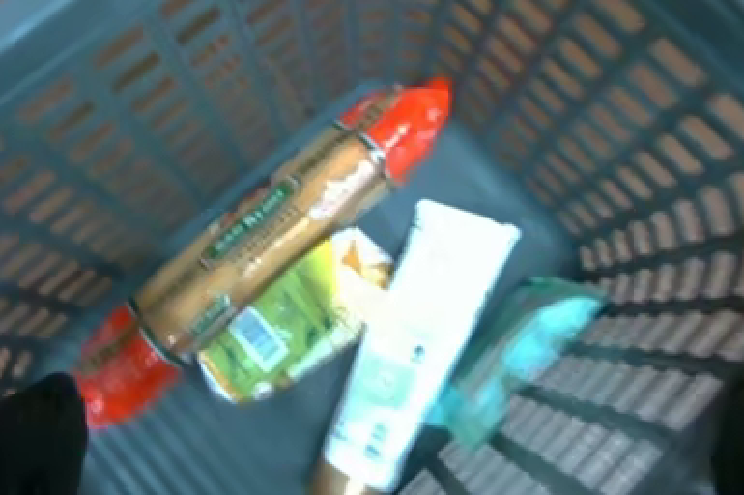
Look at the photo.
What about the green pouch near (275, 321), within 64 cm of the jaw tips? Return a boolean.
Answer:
True
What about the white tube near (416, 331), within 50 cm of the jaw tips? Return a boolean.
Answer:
True
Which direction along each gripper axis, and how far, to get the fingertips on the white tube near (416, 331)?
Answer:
Right: 1.8 cm; down: 19.2 cm; forward: 25.5 cm
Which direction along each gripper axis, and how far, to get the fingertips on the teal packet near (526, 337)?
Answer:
Right: 8.4 cm; down: 17.9 cm; forward: 23.4 cm
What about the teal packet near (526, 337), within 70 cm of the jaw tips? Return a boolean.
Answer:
True
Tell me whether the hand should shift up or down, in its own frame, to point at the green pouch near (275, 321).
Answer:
Down
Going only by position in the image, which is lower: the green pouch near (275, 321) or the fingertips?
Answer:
The fingertips
